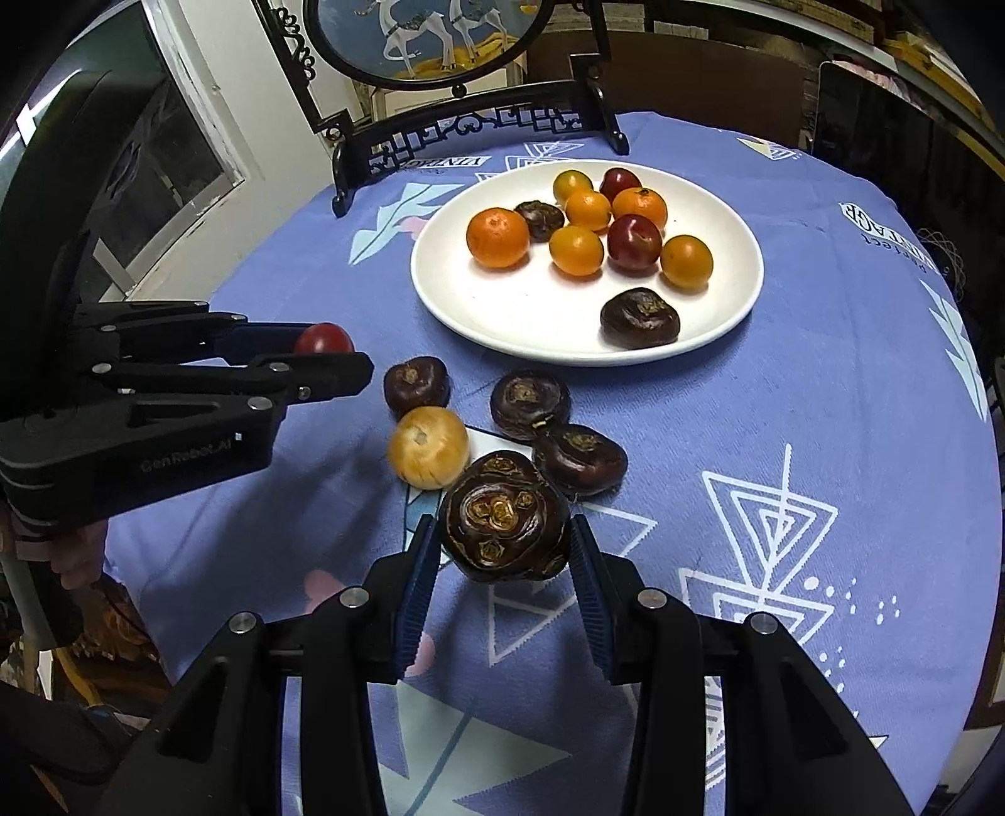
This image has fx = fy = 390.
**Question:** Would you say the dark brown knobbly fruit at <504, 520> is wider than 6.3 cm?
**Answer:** no

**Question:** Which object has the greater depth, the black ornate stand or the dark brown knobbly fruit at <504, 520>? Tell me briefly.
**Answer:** the black ornate stand

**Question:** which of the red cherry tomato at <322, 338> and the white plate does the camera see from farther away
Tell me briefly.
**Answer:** The white plate, by depth.

